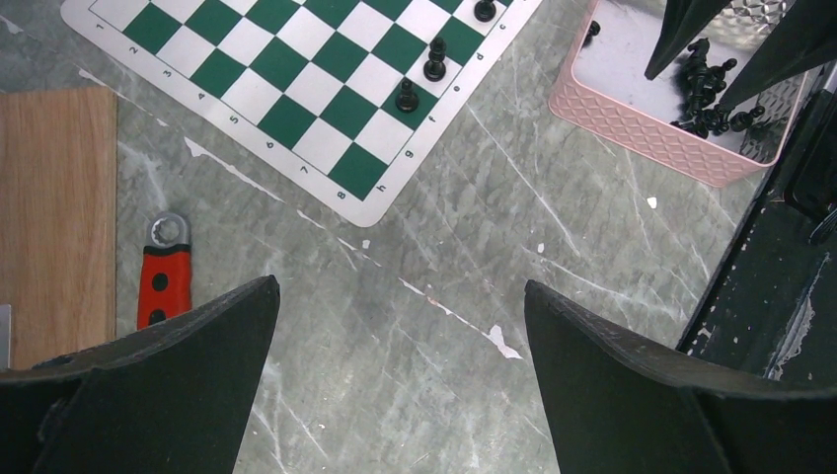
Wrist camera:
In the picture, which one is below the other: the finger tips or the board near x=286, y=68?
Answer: The finger tips.
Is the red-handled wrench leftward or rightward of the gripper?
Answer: Left.
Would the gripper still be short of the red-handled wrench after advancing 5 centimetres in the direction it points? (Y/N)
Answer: Y.
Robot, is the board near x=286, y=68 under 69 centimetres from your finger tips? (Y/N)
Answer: Y.
